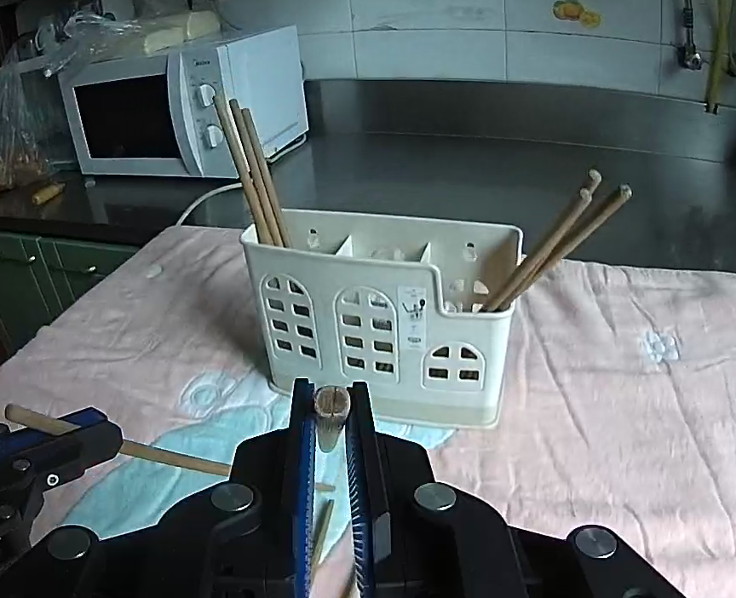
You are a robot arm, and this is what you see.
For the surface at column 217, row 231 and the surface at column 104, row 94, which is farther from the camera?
The surface at column 104, row 94.
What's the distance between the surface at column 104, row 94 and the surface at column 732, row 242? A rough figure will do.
113 cm.
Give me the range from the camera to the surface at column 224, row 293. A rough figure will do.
57 cm.
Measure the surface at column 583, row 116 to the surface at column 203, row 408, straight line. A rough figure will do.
93 cm.
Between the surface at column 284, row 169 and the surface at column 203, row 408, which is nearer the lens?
The surface at column 203, row 408.
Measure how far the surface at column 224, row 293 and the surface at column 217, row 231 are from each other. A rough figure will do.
17 cm.
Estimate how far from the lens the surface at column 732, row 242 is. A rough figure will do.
63 cm.
